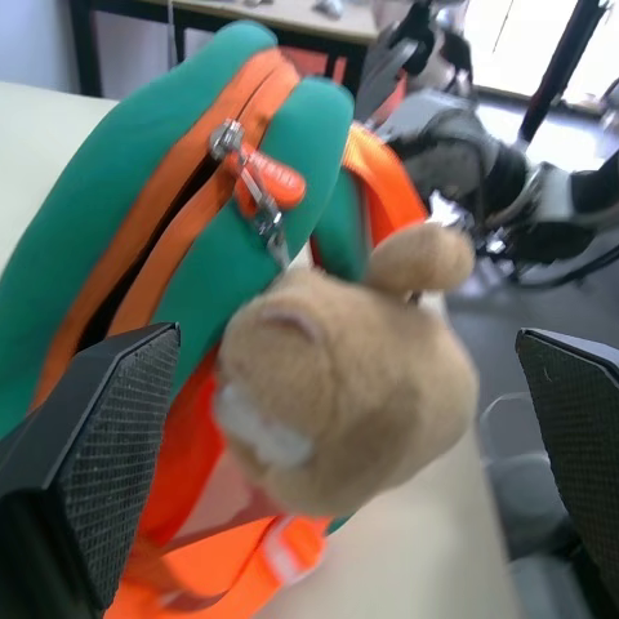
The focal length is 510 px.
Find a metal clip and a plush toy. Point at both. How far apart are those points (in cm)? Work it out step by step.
Metal clip: pixel (227, 138), depth ≈ 13.9 cm
Plush toy: pixel (347, 386), depth ≈ 13.1 cm
Offset in the image plane ≈ 7.4 cm
Depth offset = 13.9 − 13.1 = 0.8 cm
Straight-line distance = √(offset in the image plane² + depth offset²) = √(7.4² + 0.8²) = 7.4 cm
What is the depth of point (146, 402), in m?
0.09
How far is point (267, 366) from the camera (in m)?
0.13
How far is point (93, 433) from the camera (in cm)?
6.3
